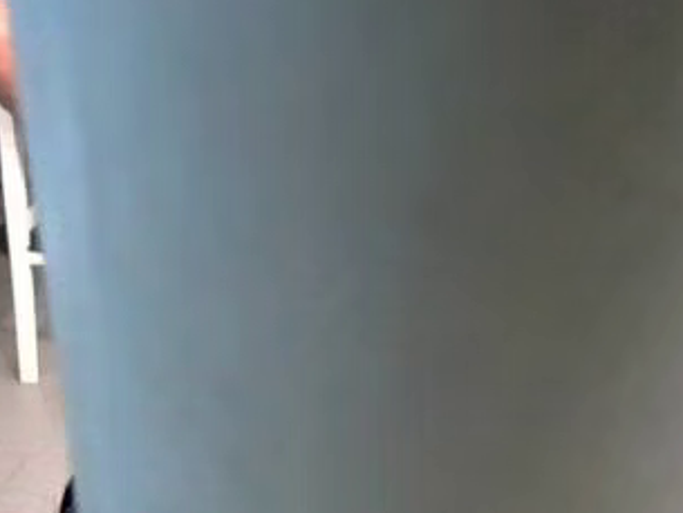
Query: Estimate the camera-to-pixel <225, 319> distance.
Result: 4.5 centimetres
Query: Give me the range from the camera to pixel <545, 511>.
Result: 4.6 centimetres
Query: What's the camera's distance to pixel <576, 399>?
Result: 4.3 centimetres
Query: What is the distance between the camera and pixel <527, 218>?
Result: 4.1 centimetres
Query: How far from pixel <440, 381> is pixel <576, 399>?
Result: 0.6 centimetres
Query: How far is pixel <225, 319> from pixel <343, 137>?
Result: 1.1 centimetres
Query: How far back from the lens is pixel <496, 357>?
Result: 4.3 centimetres
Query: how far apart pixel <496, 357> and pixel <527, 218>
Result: 0.7 centimetres
